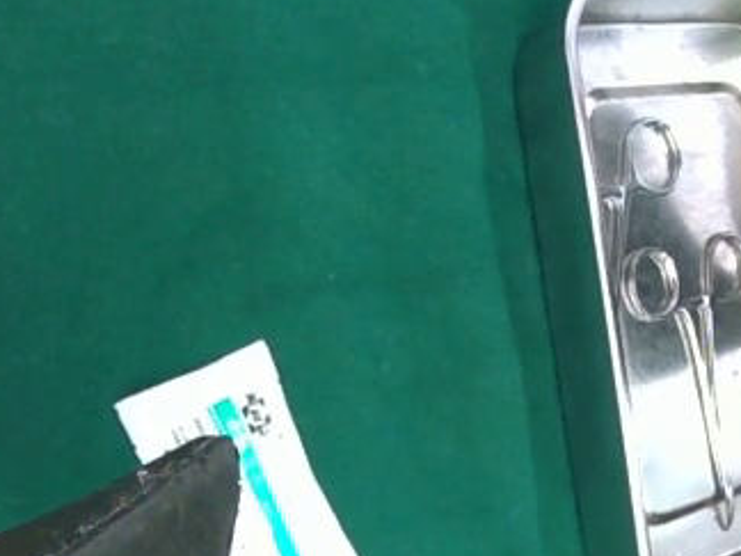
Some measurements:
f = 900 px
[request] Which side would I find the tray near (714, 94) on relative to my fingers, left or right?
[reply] right
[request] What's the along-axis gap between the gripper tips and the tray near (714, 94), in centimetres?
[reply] 24.5
